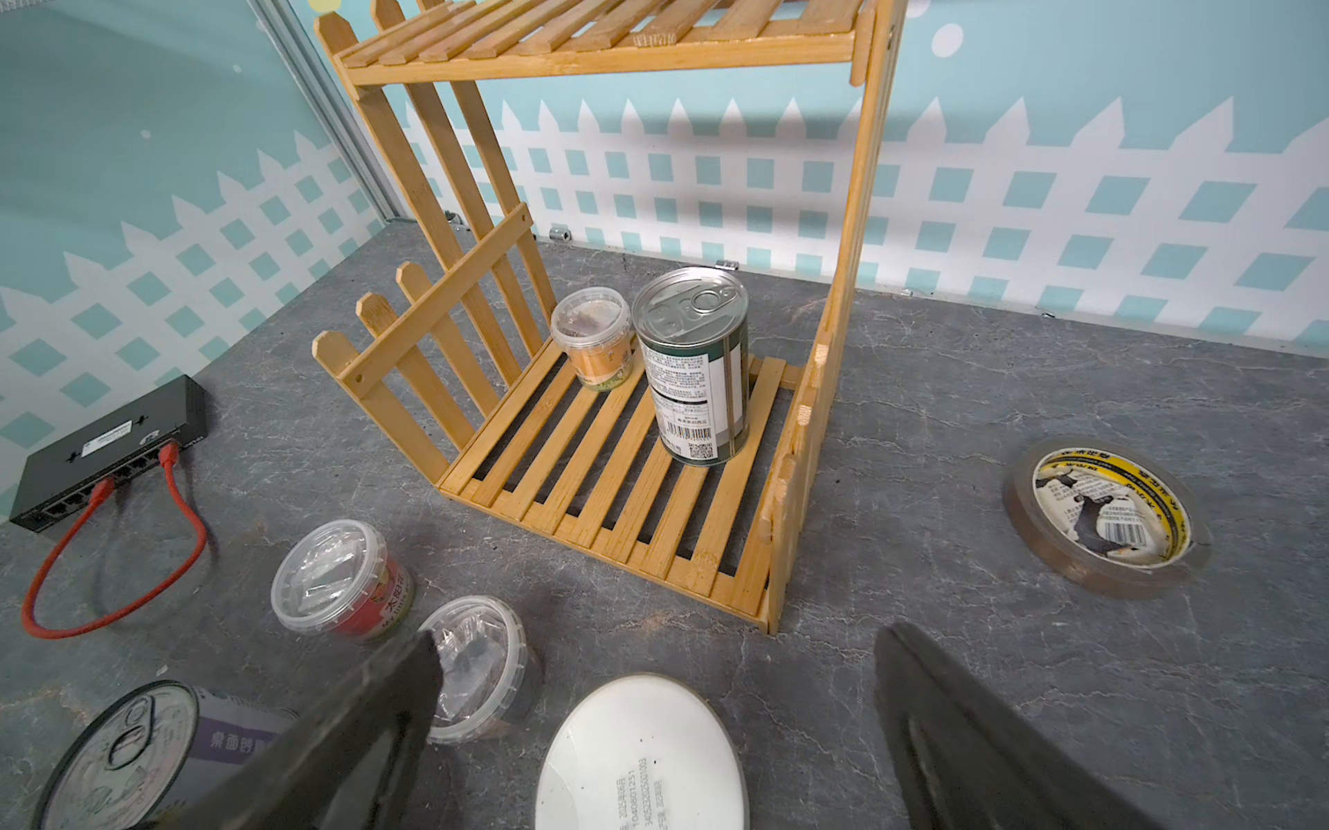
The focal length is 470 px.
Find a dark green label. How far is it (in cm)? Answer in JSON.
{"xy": [693, 368], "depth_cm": 29.9}
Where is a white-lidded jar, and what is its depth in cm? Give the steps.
Pixel: (640, 754)
Edge pixels: (549, 751), (734, 751)
Span in the image = 734 - 549 = 185 px
True span ≈ 7.9 cm
Distance from the camera = focal length * true span / span in the image = 470 * 7.9 / 185 = 20.1 cm
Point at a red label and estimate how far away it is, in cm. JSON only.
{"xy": [374, 605], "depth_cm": 32.3}
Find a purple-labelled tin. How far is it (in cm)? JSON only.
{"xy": [122, 747], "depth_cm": 24.8}
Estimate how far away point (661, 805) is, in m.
0.182
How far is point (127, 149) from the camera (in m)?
0.542
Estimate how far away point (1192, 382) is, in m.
0.373
